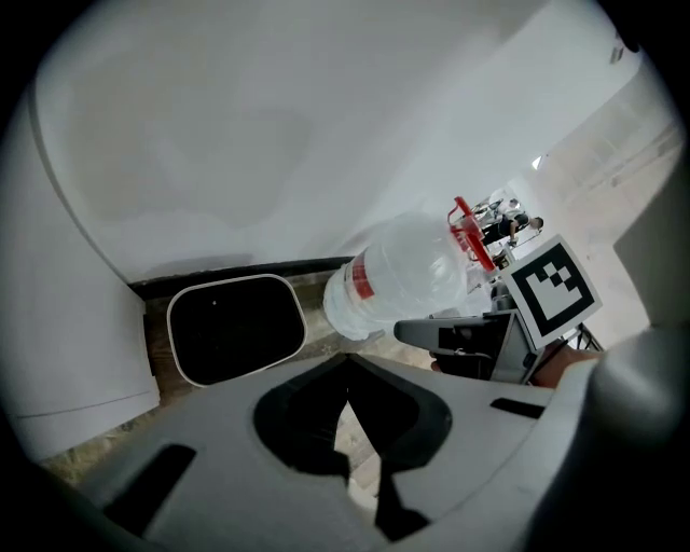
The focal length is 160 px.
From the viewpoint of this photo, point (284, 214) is 29.8 cm away.
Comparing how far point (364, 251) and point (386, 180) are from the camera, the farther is point (364, 251).
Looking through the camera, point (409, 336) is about 17.1 cm away.
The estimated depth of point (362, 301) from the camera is 44.8 cm.
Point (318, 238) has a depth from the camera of 43.6 cm.
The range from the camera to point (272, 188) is 23.1 cm.
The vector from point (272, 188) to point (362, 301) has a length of 34.8 cm.
